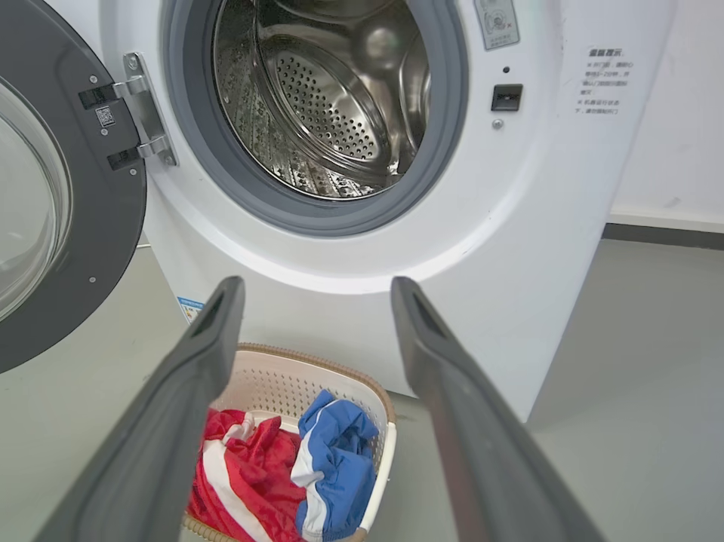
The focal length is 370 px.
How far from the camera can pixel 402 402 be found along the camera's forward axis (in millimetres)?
649

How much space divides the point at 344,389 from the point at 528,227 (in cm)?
32.2

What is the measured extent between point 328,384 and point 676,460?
0.508m

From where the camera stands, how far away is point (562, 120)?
319mm

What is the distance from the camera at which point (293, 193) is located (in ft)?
1.752

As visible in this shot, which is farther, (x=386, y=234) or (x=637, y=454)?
(x=637, y=454)

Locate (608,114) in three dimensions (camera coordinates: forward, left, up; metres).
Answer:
(0.309, -0.189, 0.122)

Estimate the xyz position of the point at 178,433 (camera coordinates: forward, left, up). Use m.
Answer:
(0.067, 0.035, -0.031)

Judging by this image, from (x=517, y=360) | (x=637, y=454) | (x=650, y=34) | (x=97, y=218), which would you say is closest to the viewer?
(x=650, y=34)

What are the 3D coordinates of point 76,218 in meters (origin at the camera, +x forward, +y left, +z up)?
(0.402, 0.341, 0.064)

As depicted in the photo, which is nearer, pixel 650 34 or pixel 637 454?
pixel 650 34

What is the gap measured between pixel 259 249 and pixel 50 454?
536 mm

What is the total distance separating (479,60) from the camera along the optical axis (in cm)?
32.6

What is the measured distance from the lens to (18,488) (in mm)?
531

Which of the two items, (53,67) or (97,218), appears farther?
(97,218)

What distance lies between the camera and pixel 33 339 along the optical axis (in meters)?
0.419

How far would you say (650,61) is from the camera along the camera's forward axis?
0.282 meters

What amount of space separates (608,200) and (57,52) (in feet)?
1.821

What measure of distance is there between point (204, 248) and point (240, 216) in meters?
0.088

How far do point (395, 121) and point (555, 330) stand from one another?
50.0 cm

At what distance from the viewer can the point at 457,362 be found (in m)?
0.085

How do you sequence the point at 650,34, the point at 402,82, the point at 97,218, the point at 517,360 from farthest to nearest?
the point at 402,82 → the point at 517,360 → the point at 97,218 → the point at 650,34

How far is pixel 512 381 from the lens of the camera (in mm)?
530
